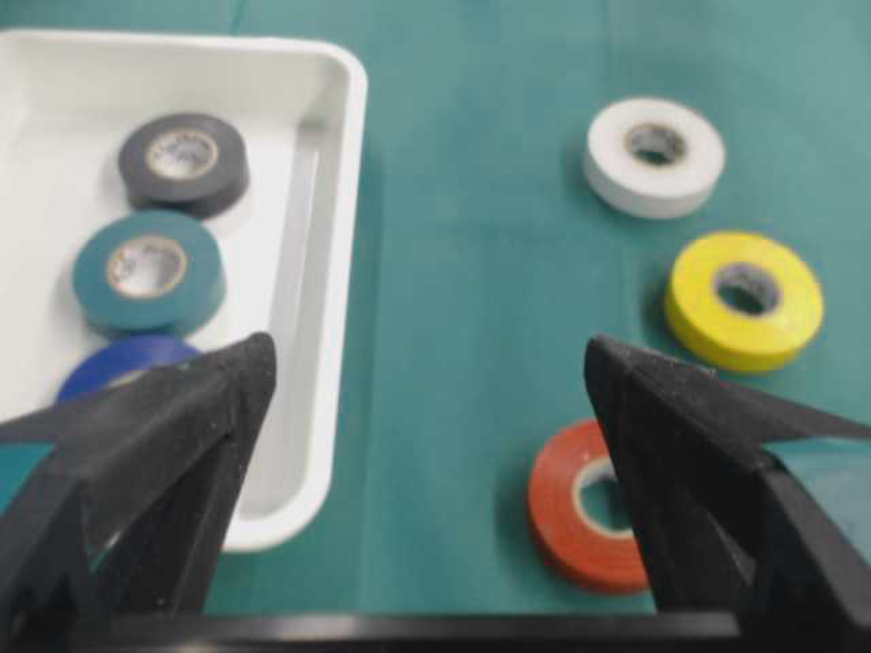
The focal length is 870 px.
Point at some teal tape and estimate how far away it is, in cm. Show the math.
Pixel: (150, 272)
Opposite edges: (74, 272), (222, 272)
Span in pixels = 222 - 74 = 148 px
Real span ≈ 7.0 cm
Depth = focal length * real span / span in pixels = 870 * 7.0 / 148 = 41.1 cm
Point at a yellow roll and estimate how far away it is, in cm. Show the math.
Pixel: (742, 340)
Opposite edges: (674, 268), (811, 336)
Span in pixels = sqrt((811 - 674)^2 + (336 - 268)^2) = 153 px
Real span ≈ 7.2 cm
Depth = focal length * real span / span in pixels = 870 * 7.2 / 153 = 40.9 cm
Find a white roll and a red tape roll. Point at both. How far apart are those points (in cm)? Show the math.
White roll: pixel (655, 159), depth ≈ 50.0 cm
Red tape roll: pixel (600, 558), depth ≈ 35.2 cm
Difference across the image ≈ 19.9 cm
Depth difference = 50.0 - 35.2 = 14.8 cm
Total distance = sqrt(difference across the image^2 + depth difference^2) = sqrt(19.9^2 + 14.8^2) = 24.8 cm
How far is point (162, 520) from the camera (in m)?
0.131
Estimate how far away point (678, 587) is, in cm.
12.5
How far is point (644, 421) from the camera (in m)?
0.135
